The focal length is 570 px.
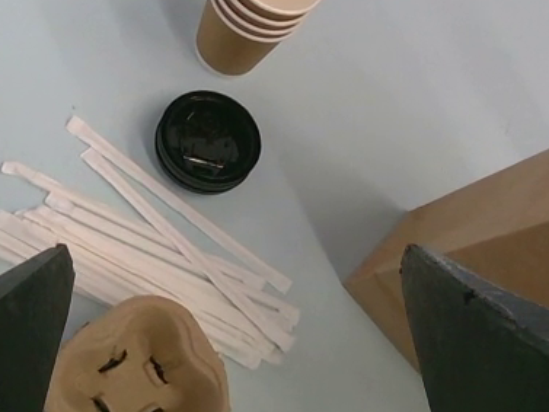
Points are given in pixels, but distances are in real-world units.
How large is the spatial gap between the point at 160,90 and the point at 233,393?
277 mm

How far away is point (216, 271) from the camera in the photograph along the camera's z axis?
0.48 m

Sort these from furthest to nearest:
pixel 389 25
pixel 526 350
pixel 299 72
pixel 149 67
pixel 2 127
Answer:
pixel 389 25 > pixel 299 72 > pixel 149 67 > pixel 2 127 > pixel 526 350

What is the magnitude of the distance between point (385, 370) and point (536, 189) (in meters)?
0.23

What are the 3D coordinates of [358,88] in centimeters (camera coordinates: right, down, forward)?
(9.1, -12.9, 62.2)

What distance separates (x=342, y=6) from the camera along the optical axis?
651 mm

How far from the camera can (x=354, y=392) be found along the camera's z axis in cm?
51.3

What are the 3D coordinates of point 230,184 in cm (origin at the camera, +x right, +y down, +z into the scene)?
(-3.8, -1.9, 49.2)

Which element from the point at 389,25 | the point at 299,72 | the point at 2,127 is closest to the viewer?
the point at 2,127

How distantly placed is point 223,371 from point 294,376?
132mm

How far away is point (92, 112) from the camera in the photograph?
0.49 metres

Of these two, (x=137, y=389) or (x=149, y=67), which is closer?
(x=137, y=389)

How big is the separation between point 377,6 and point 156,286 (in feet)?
1.40

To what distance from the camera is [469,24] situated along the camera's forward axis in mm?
729

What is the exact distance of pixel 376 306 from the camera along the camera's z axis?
20.52 inches

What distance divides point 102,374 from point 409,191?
0.37 meters

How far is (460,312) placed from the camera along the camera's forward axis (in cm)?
11.2

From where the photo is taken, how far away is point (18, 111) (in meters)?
0.47

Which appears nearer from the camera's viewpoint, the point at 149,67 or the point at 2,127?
the point at 2,127

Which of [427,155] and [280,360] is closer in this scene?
[280,360]

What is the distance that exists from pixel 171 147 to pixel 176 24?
0.15 m

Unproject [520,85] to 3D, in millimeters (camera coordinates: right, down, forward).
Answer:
(310, -153, 732)

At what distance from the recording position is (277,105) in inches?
22.52
